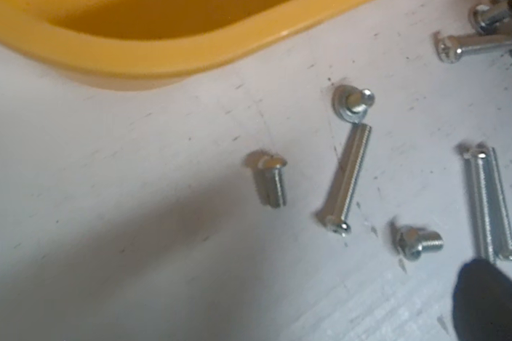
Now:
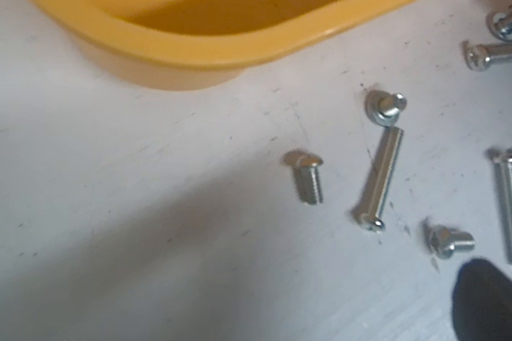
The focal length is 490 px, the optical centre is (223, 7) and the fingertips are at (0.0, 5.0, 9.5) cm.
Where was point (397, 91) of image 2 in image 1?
[365, 87]
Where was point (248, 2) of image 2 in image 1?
out of view
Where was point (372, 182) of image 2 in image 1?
[338, 183]
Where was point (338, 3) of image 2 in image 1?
out of view
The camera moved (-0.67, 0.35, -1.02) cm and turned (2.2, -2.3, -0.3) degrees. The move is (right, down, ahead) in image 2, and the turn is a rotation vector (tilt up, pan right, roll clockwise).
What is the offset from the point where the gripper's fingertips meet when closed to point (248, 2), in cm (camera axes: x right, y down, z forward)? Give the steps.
Match in image 1: out of view, so can't triangulate
Depth ≈ 17.1 cm
Right of the camera = (x − centre x) × depth ÷ focal length = (248 − 223) × 17.1 ÷ 490 = 0.9 cm
Down from the camera = (y − centre y) × depth ÷ focal length = (2 − 7) × 17.1 ÷ 490 = -0.2 cm
Offset = (right, down, depth) − fingertips = (0.9, -0.2, 17.1) − (0.0, 5.0, 9.5) = (0.9, -5.2, 7.6) cm
Would closing now pinch that exact spot? no
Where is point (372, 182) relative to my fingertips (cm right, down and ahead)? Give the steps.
Match in image 1: (338, 183)
Lens distortion: small
Without the rotation = (338, 183) rotated by (-2.2, 2.3, 0.3) degrees = (360, 207)
Shift in y = 207 − 182 = 25 px
Pixels from centre = 207 − 7 = 200 px
Depth = (focal length × move down − pixels from centre × move ahead) ÷ shift = (490 × 0.35 − 200 × (-1.02)) ÷ 25 = (171.5 − (-204)) ÷ 25 = 375.5 ÷ 25 = 15.0 cm
Right of the camera ≈ 4.5 cm
Down from the camera ≈ 5.0 cm
Offset = (right, down, depth) − fingertips = (4.5, 5.0, 15.0) − (0.0, 5.0, 9.5) = (4.5, 0.0, 5.5) cm
Would closing now pinch that exact spot? no
